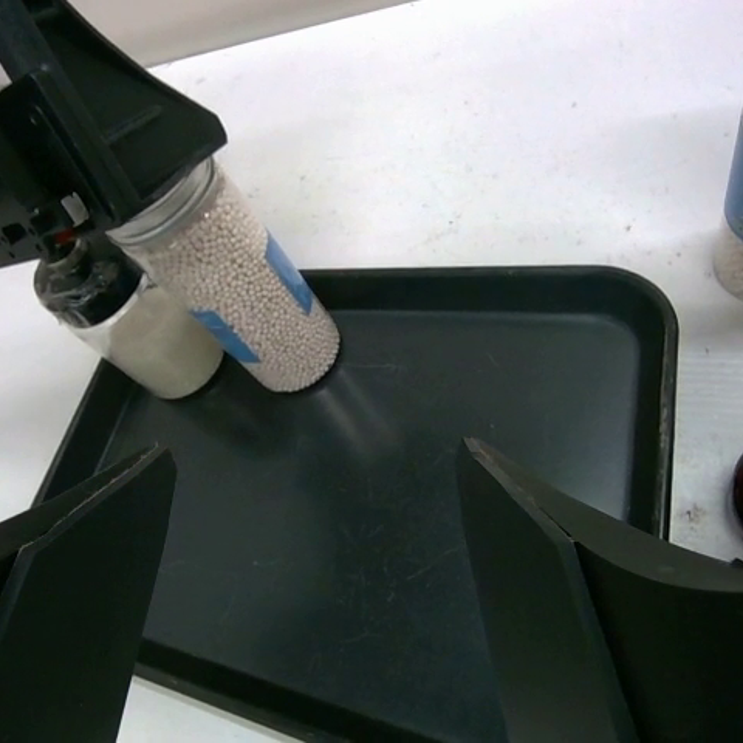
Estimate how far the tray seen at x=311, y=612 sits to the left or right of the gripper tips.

Should be 0.6 cm to the left.

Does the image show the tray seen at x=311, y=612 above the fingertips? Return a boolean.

False.

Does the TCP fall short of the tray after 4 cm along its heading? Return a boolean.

false

